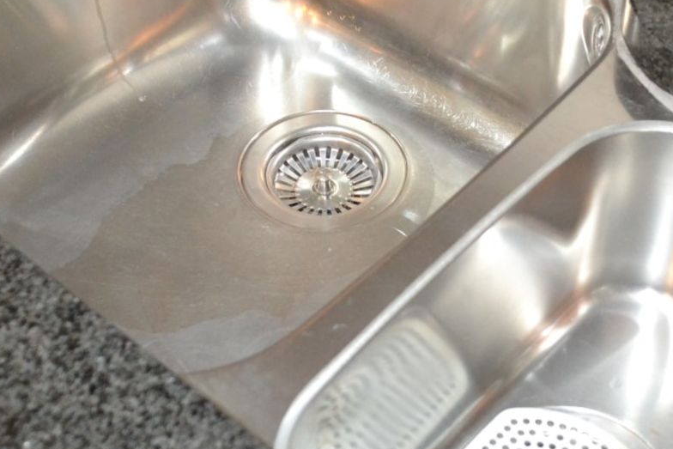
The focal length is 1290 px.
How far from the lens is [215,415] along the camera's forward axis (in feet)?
2.03

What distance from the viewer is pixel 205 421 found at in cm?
62

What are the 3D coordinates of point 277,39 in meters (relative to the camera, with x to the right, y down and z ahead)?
(-0.05, -0.16, 1.11)

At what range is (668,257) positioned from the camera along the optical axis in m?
0.87

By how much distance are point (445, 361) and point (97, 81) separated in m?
0.41

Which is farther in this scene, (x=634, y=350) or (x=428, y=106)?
(x=428, y=106)

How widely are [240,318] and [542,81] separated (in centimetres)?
30

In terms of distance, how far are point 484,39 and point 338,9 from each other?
147 mm

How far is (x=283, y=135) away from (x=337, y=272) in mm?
153

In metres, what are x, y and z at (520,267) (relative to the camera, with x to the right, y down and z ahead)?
(0.12, 0.03, 0.84)

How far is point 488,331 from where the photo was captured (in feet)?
2.77

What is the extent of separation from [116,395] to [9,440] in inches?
2.0

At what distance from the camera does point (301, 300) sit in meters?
0.94

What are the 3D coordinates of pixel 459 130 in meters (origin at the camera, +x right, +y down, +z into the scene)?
(0.10, -0.08, 1.04)

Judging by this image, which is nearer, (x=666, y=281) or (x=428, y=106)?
(x=666, y=281)

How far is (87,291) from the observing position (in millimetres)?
926

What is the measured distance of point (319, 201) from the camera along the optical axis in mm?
1011

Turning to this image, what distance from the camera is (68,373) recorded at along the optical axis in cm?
64

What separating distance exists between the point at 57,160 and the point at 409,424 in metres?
0.37

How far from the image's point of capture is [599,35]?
0.91 meters
